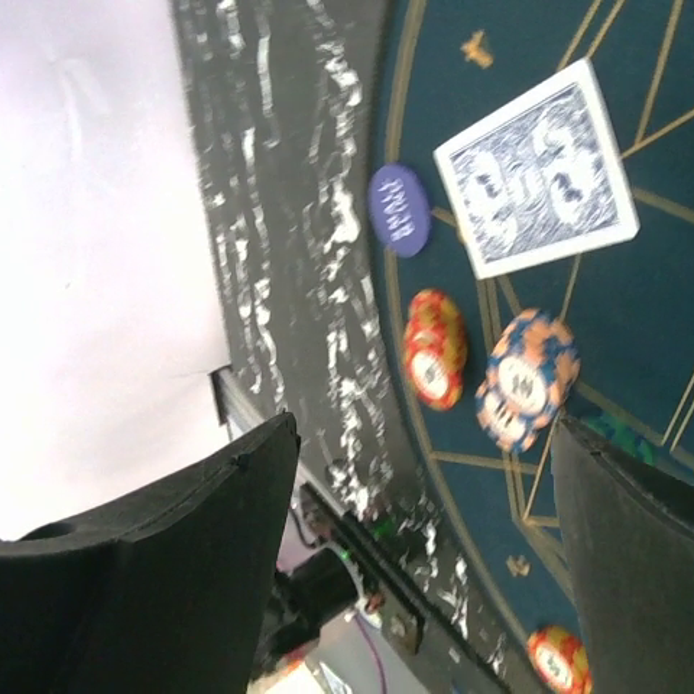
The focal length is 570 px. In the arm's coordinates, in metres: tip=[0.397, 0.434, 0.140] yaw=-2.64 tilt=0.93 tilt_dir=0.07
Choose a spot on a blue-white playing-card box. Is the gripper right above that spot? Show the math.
Blue-white playing-card box: pixel (534, 177)
Where the gripper would land: (649, 313)
Gap right in the image ≈ -0.058 m
Gap up in the image ≈ 0.041 m
Image right, in the arm's axes = (cos(yaw), sin(yaw)) = (cos(-2.64), sin(-2.64)) = (-0.877, -0.481)
Image up, in the arm's axes = (-sin(yaw), cos(yaw)) = (0.481, -0.877)
Move = gap right * image right + gap up * image up = -0.058 * (-0.877, -0.481) + 0.041 * (0.481, -0.877) = (0.071, -0.008) m
Goal = tip + move = (0.397, 0.434) + (0.071, -0.008) = (0.468, 0.426) m
Distance to move = sqrt(0.071^2 + (-0.008)^2) = 0.071 m
Lined up (within 0.02 m)? 0.071 >= 0.02, so no
